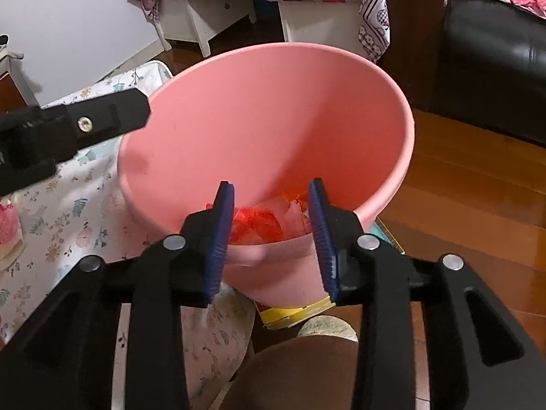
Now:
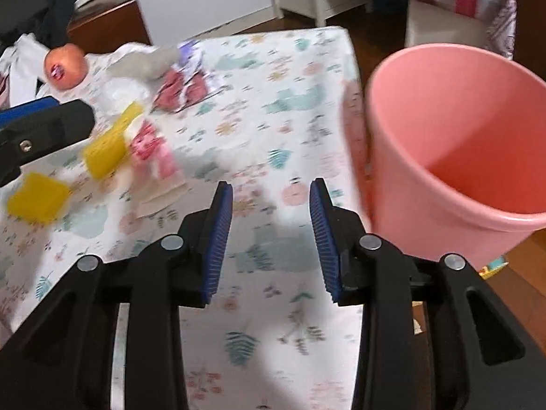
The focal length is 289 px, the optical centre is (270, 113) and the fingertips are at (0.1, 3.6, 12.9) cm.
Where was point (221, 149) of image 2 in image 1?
[47, 205]
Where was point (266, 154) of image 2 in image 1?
[72, 205]
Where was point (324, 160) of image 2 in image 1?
[102, 203]
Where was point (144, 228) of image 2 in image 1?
[4, 279]
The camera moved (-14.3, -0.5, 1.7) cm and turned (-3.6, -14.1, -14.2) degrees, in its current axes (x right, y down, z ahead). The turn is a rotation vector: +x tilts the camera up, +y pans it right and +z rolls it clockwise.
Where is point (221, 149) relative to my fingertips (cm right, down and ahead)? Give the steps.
In image 1: (47, 205)
Lens distortion: too large to triangulate
Depth by eye: about 26.3 cm
Right of the camera = (x - centre x) * depth / focal length = (221 - 270) * 26.3 / 289 = -4.5 cm
Down from the camera = (y - centre y) * depth / focal length = (149 - 113) * 26.3 / 289 = 3.3 cm
From the fingertips = (right, down, depth) - fingertips = (-4.5, 3.3, 26.3) - (0.1, 3.6, 12.9) = (-4.6, -0.3, 13.4) cm
Between the fingers? no
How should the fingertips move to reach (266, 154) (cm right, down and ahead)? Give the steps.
In image 1: (72, 205)
Lens distortion: too large to triangulate
Depth by eye: about 24.9 cm
Right of the camera = (x - centre x) * depth / focal length = (266 - 270) * 24.9 / 289 = -0.3 cm
Down from the camera = (y - centre y) * depth / focal length = (154 - 113) * 24.9 / 289 = 3.5 cm
From the fingertips = (right, down, depth) - fingertips = (-0.3, 3.5, 24.9) - (0.1, 3.6, 12.9) = (-0.4, -0.1, 12.0) cm
Between the fingers? no
